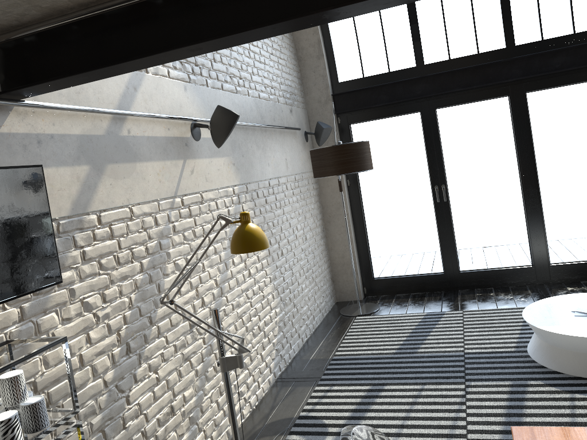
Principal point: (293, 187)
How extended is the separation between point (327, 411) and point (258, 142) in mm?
2378

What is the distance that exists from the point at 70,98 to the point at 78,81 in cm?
52

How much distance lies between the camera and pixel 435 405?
351 cm

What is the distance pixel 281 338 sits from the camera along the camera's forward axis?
4.61m

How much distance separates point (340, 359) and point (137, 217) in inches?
101

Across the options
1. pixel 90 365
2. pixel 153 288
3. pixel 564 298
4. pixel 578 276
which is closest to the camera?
pixel 90 365

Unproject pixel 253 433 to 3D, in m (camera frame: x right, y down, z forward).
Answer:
(-0.28, 1.72, 3.54)

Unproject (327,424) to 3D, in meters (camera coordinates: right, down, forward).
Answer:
(0.23, 1.63, 3.48)

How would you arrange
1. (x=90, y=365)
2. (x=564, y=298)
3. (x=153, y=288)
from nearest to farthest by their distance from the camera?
(x=90, y=365) → (x=153, y=288) → (x=564, y=298)

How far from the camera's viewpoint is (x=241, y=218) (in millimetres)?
2576

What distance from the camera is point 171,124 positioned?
3.34m

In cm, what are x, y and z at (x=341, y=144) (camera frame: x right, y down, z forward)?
(42, -37, 441)

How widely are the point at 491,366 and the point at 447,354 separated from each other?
432 mm

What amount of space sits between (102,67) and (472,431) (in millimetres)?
2941

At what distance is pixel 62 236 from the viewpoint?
2.32 metres

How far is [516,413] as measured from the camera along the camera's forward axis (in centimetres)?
326

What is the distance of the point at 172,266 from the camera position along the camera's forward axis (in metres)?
3.12

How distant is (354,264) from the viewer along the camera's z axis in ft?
21.2

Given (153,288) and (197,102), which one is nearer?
(153,288)

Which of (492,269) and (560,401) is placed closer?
(560,401)

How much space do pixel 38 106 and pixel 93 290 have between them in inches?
35.4

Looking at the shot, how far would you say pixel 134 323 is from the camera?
2712 millimetres

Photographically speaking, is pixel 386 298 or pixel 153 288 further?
pixel 386 298
